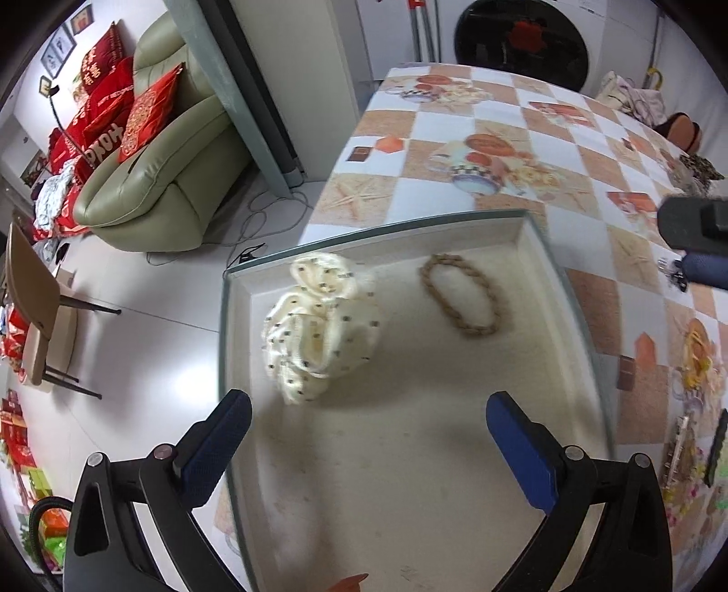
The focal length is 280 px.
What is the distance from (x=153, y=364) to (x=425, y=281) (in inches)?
45.05

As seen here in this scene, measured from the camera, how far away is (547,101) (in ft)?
0.84

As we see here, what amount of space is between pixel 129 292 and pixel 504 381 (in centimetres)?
157.4

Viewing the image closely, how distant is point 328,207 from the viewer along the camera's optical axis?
22.6 cm

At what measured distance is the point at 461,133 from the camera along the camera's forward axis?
0.804 feet

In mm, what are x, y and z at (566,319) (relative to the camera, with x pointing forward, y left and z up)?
(139, -120, -5)

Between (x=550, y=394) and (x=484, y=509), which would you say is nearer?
(x=484, y=509)

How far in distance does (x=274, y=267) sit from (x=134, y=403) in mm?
1178

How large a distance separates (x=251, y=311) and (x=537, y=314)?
0.662 ft

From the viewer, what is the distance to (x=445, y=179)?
22.2 cm

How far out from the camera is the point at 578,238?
0.595 ft

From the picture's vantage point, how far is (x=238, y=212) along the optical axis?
1056 millimetres

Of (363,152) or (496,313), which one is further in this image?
(363,152)

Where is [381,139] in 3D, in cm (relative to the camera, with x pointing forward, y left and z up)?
(25.5, -1.5, 18.1)

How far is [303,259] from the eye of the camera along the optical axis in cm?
15.2

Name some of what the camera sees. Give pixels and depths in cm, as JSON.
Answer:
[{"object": "tray", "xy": [533, 230], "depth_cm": 15.5}]

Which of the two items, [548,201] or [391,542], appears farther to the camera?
[548,201]

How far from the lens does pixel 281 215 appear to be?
1002mm
